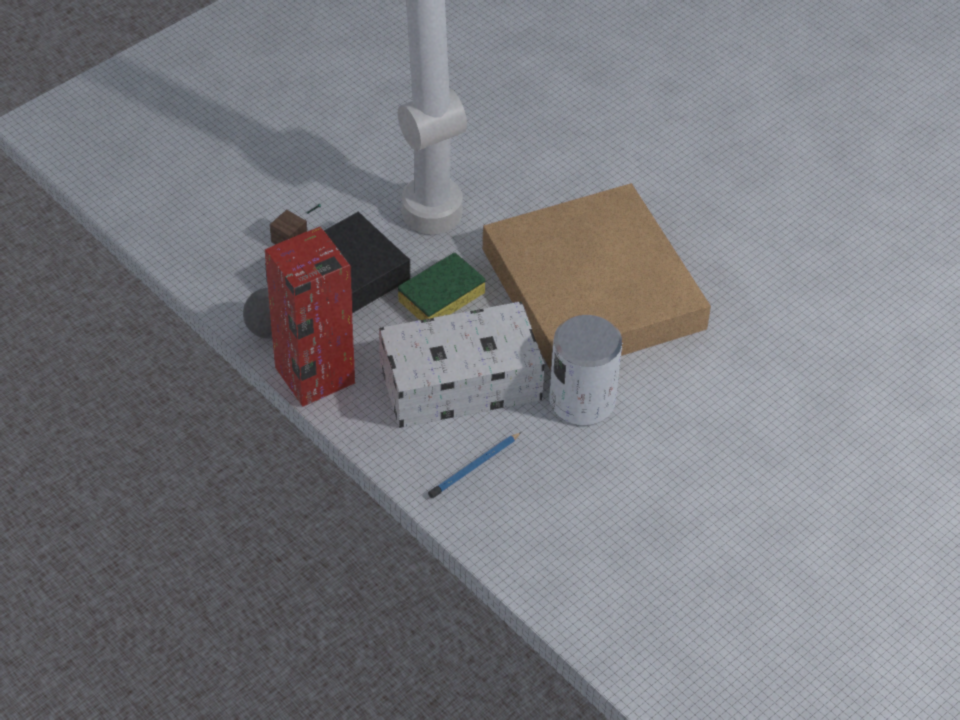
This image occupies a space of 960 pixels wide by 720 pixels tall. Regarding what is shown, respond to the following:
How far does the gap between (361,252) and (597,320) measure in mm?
320

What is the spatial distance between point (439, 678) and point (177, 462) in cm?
56.8

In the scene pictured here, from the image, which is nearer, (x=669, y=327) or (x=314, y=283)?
(x=314, y=283)

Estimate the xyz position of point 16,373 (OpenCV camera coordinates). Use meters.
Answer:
(-0.754, 0.022, 3.289)

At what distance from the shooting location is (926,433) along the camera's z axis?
2248 millimetres

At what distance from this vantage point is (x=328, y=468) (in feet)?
10.425

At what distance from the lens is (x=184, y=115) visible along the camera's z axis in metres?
2.552

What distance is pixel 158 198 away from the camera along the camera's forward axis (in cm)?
245.7

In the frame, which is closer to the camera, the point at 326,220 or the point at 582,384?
the point at 582,384

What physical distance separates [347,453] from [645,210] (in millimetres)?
480

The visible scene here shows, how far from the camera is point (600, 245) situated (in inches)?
93.05

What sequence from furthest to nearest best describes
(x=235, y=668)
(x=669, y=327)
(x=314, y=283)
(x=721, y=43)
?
(x=235, y=668) > (x=721, y=43) > (x=669, y=327) > (x=314, y=283)

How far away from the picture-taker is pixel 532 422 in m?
2.246

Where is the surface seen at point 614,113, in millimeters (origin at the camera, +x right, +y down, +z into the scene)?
(171, -313, 2570)

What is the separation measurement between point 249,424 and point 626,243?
1.047 m

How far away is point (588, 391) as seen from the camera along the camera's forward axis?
7.199ft

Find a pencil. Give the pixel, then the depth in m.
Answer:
[472,466], 2.195 m

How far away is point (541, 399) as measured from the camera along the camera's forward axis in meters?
2.265
